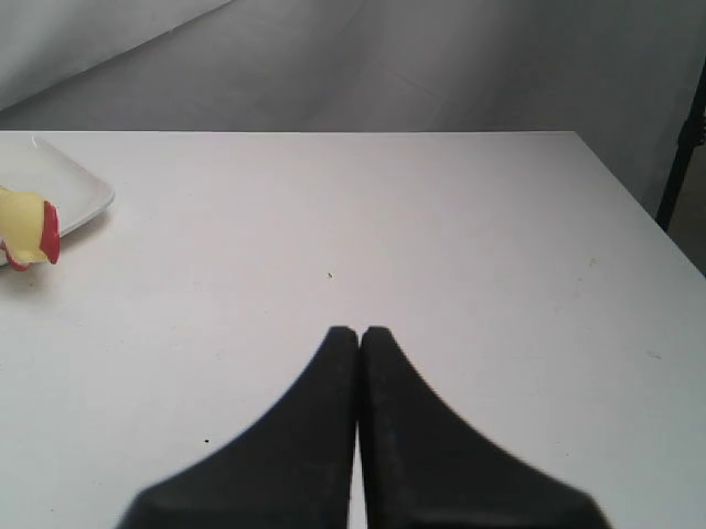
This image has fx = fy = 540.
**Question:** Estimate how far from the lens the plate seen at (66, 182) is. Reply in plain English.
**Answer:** The estimated depth of the plate seen at (66, 182) from the camera is 53.2 cm.

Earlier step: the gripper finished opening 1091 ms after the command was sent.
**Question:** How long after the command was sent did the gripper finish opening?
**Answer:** 1091 ms

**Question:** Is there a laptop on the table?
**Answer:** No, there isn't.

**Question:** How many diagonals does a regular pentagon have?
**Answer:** Five

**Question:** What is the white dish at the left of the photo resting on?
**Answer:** The white dish is resting on the white table.

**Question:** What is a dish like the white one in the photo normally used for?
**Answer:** Holding or serving food

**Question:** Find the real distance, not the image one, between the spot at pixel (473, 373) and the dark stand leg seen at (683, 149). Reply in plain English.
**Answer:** distance from the spot at pixel (473, 373) to the dark stand leg seen at (683, 149) is roughly 68.7 cm

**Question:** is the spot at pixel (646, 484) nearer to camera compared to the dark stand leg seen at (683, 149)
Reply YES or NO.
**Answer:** YES

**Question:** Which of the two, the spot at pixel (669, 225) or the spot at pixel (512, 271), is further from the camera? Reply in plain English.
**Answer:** Of the pair the spot at pixel (669, 225) and the spot at pixel (512, 271), the one farther out is the spot at pixel (669, 225).

